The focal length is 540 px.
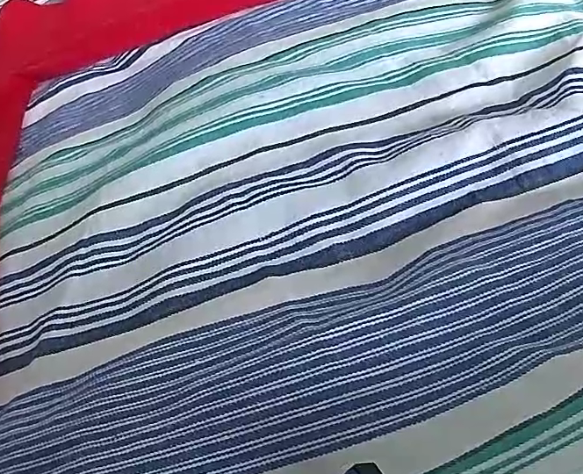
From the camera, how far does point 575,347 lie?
0.411 ft

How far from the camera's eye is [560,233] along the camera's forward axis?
15.1 centimetres

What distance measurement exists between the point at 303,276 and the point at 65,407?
83 millimetres

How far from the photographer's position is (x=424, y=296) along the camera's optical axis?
0.482 feet

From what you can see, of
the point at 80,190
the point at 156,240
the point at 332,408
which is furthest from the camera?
the point at 80,190

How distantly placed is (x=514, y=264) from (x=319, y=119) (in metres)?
0.095

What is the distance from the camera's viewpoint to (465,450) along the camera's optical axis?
4.45 inches

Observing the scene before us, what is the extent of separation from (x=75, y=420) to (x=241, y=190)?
98 mm

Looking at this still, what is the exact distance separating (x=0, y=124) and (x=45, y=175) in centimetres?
8.7

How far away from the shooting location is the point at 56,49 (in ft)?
1.046

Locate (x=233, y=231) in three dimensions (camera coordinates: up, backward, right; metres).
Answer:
(0.002, -0.182, -0.019)

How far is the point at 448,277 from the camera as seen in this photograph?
149 mm

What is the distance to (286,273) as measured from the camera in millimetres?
164

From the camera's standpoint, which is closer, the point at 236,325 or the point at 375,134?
the point at 236,325

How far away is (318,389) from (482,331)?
0.046 m

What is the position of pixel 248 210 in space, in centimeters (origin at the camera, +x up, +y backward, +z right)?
(0.9, -18.6, -1.4)

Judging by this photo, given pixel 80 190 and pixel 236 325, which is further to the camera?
pixel 80 190

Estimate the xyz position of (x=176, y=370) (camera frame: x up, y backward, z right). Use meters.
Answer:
(-0.038, -0.149, -0.033)

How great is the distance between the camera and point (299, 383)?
13.7 cm

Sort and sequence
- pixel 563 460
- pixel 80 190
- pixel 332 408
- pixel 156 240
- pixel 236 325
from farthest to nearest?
pixel 80 190 → pixel 156 240 → pixel 236 325 → pixel 332 408 → pixel 563 460

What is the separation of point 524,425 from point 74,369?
5.24 inches

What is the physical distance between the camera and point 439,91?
203 mm

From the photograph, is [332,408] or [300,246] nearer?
[332,408]
